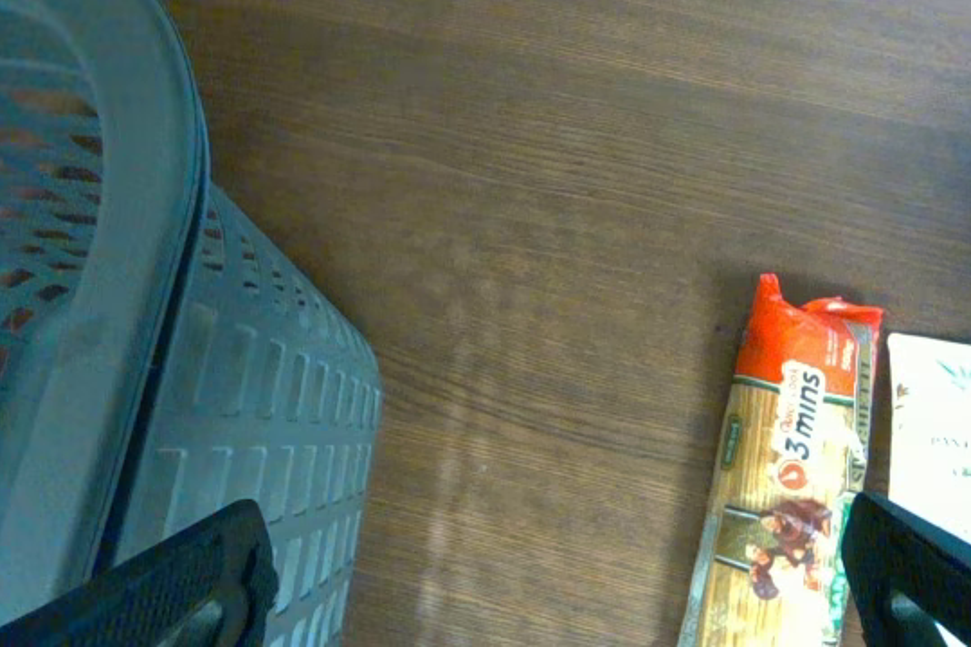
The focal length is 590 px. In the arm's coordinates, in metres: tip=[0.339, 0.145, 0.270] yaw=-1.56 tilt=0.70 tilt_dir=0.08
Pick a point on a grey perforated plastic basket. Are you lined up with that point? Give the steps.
Grey perforated plastic basket: pixel (184, 395)
Where the gripper would land if lowered straight down: (583, 485)
Offset right in the image ~ -0.099 m
Offset up in the image ~ 0.026 m
Image right, in the arm's axes = (cos(yaw), sin(yaw)) = (cos(-1.56), sin(-1.56)) = (0.011, -1.000)
Image up, in the arm's axes = (-sin(yaw), cos(yaw)) = (1.000, 0.011)
Move = offset right * image right + offset up * image up = -0.099 * (0.011, -1.000) + 0.026 * (1.000, 0.011) = (0.025, 0.099) m
Goal = tip + move = (0.339, 0.145) + (0.025, 0.099) = (0.364, 0.244) m
Length of the move = sqrt(0.025**2 + 0.099**2) = 0.102 m
Lined up (within 0.02 m)? 0.102 >= 0.02, so no
